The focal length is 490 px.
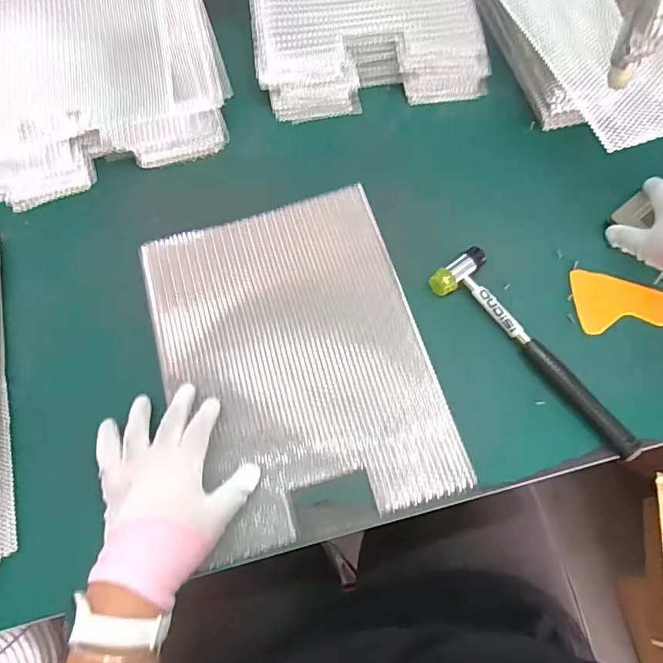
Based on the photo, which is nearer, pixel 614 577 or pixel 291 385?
pixel 291 385

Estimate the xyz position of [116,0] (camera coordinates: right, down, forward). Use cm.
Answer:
(-25.0, -38.3, 57.0)

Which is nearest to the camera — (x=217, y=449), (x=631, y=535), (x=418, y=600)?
(x=217, y=449)

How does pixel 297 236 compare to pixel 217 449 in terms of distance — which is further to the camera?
pixel 297 236

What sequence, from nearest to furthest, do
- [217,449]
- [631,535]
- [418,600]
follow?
1. [217,449]
2. [418,600]
3. [631,535]

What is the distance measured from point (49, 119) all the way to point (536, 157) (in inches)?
21.52

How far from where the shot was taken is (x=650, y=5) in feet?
0.597

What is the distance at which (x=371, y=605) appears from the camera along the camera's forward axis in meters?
0.528

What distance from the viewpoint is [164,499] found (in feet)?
1.207

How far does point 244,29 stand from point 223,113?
0.328 ft

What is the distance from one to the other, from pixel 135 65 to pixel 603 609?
1.313 metres

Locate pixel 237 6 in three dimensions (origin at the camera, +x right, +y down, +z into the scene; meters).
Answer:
(-0.112, -0.387, 0.586)

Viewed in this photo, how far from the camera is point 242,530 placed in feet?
1.405

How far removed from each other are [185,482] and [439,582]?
0.998 ft

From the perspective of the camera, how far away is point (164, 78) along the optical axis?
53.8 cm

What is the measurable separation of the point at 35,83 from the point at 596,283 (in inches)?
24.46

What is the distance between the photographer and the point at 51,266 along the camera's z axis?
539 mm

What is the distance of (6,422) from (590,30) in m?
0.712

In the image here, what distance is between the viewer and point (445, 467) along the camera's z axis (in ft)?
1.433

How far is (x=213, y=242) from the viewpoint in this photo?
1.745 ft

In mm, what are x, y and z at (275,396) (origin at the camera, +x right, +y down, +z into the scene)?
(-55, 64, 482)

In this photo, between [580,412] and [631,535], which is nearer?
[580,412]

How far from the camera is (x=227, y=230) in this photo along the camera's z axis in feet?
1.758
